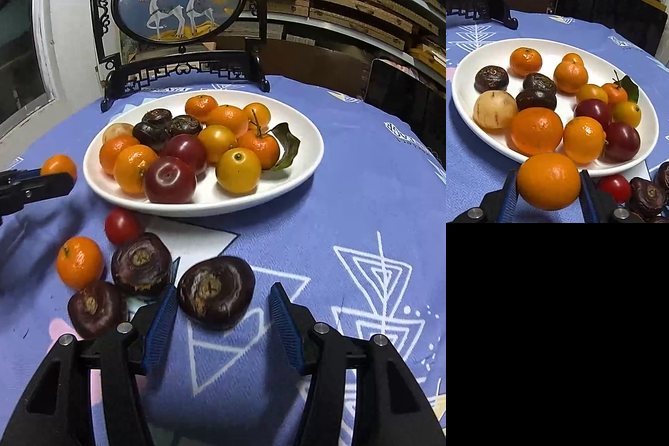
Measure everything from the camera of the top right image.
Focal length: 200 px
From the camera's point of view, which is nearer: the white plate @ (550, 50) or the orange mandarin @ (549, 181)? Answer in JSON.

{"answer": "orange mandarin"}

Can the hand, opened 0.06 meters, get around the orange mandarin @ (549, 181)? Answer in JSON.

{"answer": true}

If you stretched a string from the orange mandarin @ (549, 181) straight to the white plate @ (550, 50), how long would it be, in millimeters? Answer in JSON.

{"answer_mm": 271}

